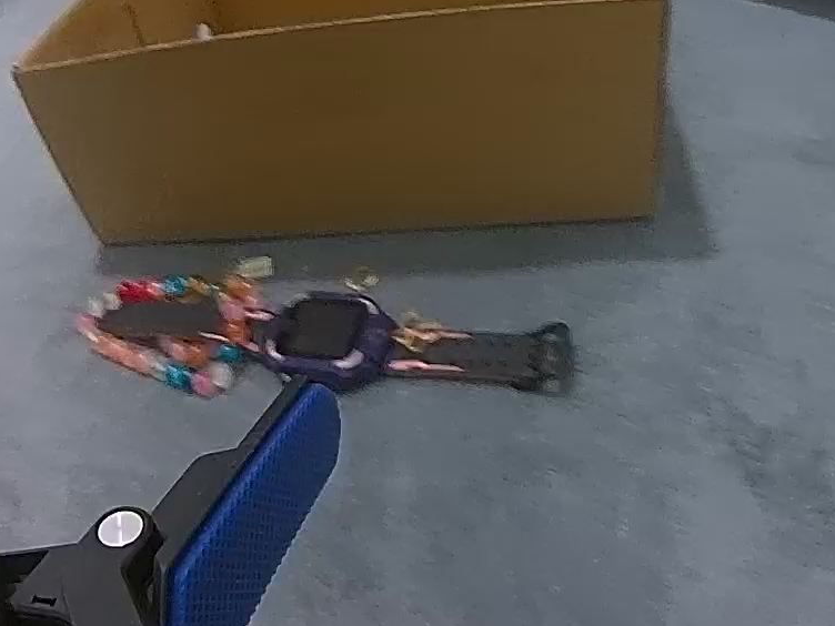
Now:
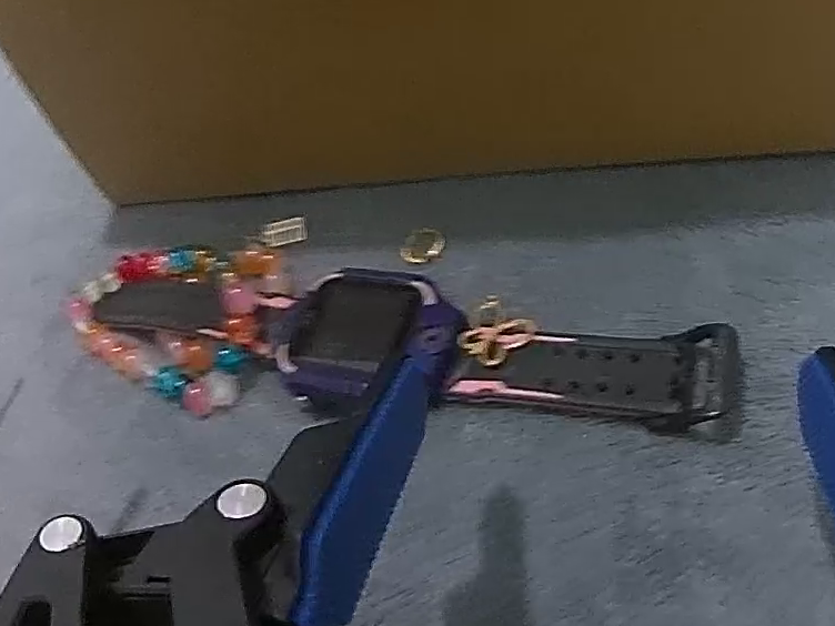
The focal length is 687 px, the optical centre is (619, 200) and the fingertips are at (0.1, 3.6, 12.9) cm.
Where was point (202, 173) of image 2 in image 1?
[182, 223]
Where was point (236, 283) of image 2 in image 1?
[229, 300]
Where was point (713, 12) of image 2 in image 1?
[554, 128]
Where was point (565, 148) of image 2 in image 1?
[458, 213]
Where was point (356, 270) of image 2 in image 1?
[319, 293]
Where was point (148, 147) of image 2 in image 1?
[139, 202]
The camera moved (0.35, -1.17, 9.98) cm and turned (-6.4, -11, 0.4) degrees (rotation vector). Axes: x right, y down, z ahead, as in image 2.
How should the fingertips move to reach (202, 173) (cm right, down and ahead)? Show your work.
Match in image 1: (182, 223)
Lens distortion: too large to triangulate
Depth by eye ≈ 22.1 cm
Right of the camera ≈ -15.5 cm
Down from the camera ≈ -1.0 cm
Offset = (right, down, depth) − fingertips = (-15.5, -1.0, 22.1) − (0.1, 3.6, 12.9) = (-15.6, -4.6, 9.2) cm
Would the fingertips close on that exact spot? no
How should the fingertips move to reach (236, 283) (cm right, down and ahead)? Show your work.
Match in image 1: (229, 300)
Lens distortion: too large to triangulate
Depth by eye ≈ 18.5 cm
Right of the camera ≈ -11.7 cm
Down from the camera ≈ 2.5 cm
Offset = (right, down, depth) − fingertips = (-11.7, 2.5, 18.5) − (0.1, 3.6, 12.9) = (-11.8, -1.1, 5.6) cm
Would the fingertips close on that exact spot? no
